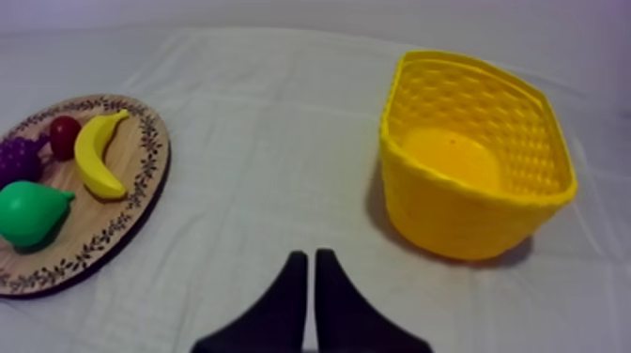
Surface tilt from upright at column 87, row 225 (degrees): 81°
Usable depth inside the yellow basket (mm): 106 millimetres
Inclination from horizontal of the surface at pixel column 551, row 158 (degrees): 83°
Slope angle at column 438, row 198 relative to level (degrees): 82°
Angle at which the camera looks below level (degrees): 47°
